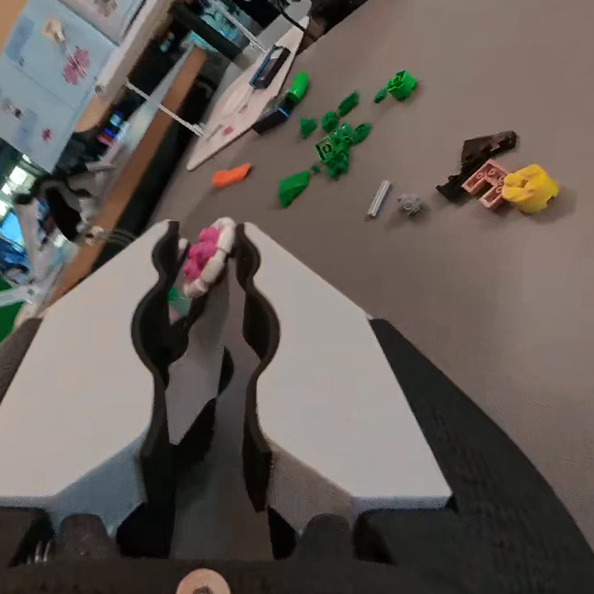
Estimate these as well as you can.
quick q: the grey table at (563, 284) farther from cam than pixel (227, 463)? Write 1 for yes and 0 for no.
0
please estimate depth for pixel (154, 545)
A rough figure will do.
about 27 centimetres
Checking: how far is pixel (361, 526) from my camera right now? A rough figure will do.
about 7 centimetres
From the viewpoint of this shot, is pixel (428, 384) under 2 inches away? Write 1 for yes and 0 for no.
0
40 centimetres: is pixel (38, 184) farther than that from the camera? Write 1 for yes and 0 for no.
1
